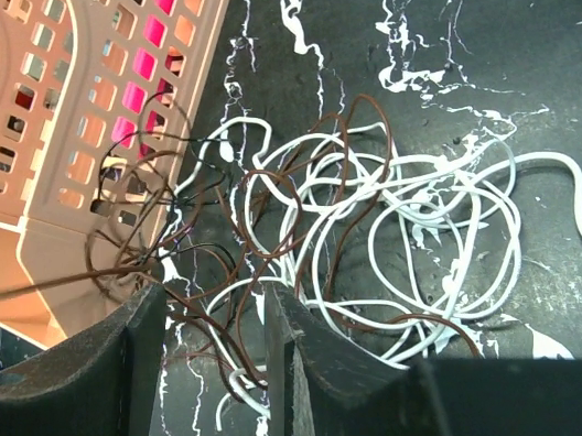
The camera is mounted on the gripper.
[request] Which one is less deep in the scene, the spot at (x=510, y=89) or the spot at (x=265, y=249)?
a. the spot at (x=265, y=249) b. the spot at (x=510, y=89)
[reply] b. the spot at (x=510, y=89)
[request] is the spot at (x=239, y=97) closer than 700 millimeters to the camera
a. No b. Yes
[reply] b. Yes
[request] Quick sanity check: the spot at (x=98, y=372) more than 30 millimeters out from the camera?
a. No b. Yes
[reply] b. Yes
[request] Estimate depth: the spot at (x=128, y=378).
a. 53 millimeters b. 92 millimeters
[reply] b. 92 millimeters
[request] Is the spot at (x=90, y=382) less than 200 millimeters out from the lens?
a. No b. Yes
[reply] b. Yes
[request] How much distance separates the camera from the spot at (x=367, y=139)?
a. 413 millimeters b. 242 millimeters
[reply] b. 242 millimeters
